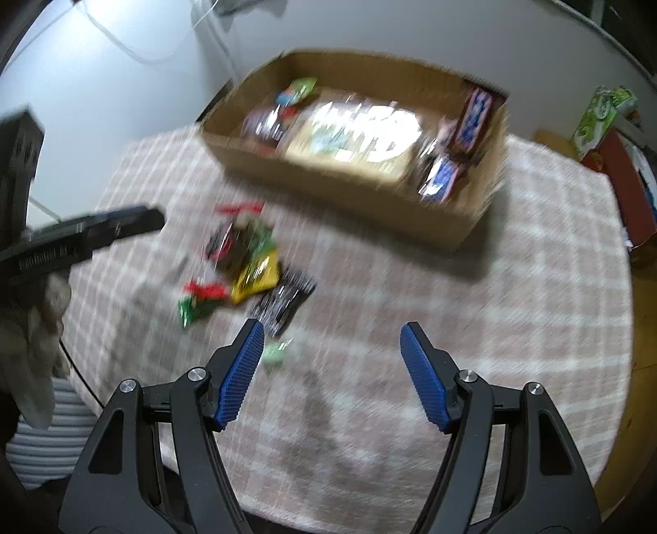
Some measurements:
The distance between the lens and the spot at [208, 211] is 23.6 cm.
The distance of the spot at [430, 95] from the spot at [518, 181] is about 12.5 cm.
Measured in 3D, the distance from the spot at [462, 100] to the spot at [221, 408] is 29.4 cm.
From the viewpoint of this photo, the spot at [518, 181] is 18.7 cm away.
The distance from the camera to the spot at [221, 408] comes out to 6.2 cm.
